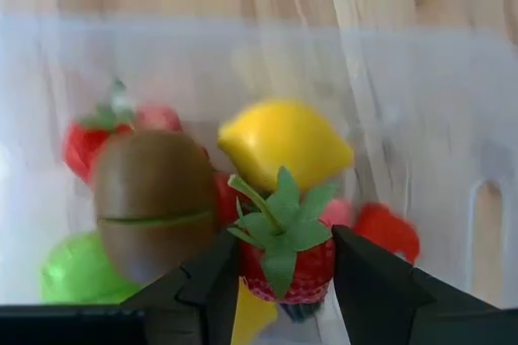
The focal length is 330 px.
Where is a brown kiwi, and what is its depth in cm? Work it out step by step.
Position in the image: (154, 172)
Endpoints: (97, 214), (216, 197)
Apparent size = √((216 − 97)² + (214 − 197)²) = 120 px
Real size ≈ 4.5 cm
Depth = focal length × real size ÷ apparent size = 330 × 4.5 ÷ 120 = 12.4 cm
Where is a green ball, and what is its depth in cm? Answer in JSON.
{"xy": [82, 281], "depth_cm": 14.0}
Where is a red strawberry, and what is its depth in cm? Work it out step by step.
Position in the image: (381, 227)
Endpoints: (359, 213), (419, 245)
Apparent size = √((419 − 359)² + (245 − 213)²) = 68 px
Real size ≈ 3.0 cm
Depth = focal length × real size ÷ apparent size = 330 × 3.0 ÷ 68 = 14.6 cm
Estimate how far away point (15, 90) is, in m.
0.19
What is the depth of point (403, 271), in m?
0.07
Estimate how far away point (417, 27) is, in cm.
17.6
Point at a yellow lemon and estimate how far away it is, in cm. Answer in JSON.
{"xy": [280, 135], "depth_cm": 14.2}
